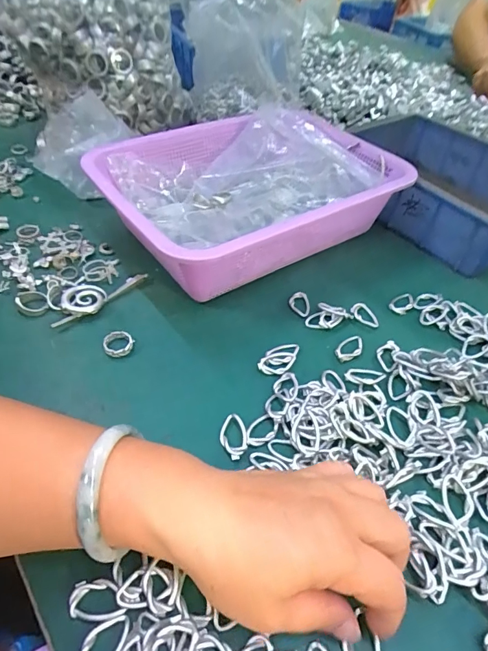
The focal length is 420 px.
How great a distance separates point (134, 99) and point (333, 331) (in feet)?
1.241

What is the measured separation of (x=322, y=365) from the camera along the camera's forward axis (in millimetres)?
352

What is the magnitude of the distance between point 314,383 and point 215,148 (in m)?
0.319

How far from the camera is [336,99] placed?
0.735 meters

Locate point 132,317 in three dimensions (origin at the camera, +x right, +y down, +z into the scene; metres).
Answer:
(-0.102, -0.007, 0.380)

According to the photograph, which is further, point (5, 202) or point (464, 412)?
point (5, 202)

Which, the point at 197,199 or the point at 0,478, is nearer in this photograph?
the point at 0,478

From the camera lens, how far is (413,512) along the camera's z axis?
264 millimetres

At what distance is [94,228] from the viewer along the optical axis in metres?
0.474

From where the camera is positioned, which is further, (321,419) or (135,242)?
(135,242)

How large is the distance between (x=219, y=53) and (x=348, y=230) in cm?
34.2

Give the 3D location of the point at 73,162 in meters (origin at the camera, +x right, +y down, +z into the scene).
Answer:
(-0.199, -0.190, 0.487)

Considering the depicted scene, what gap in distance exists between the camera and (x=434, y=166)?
0.603 metres

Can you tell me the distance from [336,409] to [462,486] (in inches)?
3.70

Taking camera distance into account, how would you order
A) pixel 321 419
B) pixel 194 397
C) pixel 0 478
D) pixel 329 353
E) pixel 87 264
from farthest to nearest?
pixel 87 264
pixel 329 353
pixel 194 397
pixel 321 419
pixel 0 478

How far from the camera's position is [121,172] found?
43.5 centimetres

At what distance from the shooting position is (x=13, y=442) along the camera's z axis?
0.718 ft

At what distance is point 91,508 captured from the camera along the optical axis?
197 millimetres

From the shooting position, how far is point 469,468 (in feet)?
0.921

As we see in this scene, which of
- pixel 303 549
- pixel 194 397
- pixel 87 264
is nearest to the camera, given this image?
pixel 303 549

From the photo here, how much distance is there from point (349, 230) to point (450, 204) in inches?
4.16

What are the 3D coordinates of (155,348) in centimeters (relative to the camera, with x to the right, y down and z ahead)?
(-7.7, 2.0, 36.4)

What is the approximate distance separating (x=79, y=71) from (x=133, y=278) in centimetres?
29.0
